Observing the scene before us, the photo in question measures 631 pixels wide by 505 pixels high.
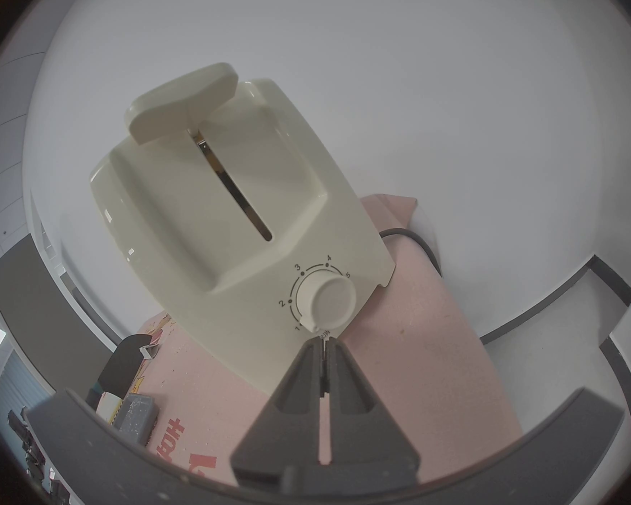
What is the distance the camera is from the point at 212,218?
2.90 inches

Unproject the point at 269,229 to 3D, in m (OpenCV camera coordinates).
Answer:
(-0.022, -0.011, 0.087)

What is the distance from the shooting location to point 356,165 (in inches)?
11.98

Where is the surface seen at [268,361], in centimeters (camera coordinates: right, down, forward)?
(-2.5, 5.8, 9.0)

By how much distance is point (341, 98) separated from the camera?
24.4 centimetres

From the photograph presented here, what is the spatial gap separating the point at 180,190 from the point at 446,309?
14.5cm

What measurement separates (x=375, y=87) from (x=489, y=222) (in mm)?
359

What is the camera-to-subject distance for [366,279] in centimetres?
11.7

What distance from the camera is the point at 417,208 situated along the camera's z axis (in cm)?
32.6

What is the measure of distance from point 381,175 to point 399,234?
7.24 inches

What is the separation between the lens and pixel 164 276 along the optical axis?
66 mm

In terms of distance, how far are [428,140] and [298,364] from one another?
1.197 feet

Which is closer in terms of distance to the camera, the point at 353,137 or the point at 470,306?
the point at 353,137

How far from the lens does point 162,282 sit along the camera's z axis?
0.218ft

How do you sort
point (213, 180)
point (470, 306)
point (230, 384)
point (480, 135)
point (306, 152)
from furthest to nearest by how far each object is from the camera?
point (470, 306) → point (480, 135) → point (230, 384) → point (306, 152) → point (213, 180)

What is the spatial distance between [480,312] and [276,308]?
2.109 ft

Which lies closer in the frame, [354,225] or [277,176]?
[277,176]

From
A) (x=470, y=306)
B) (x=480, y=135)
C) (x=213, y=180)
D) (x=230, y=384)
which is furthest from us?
(x=470, y=306)

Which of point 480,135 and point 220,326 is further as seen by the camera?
point 480,135

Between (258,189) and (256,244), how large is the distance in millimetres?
25

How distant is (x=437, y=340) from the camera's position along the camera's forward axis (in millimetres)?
81

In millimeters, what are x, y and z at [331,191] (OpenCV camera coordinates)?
(9, -34, 101)

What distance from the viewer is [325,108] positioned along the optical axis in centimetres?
25.7
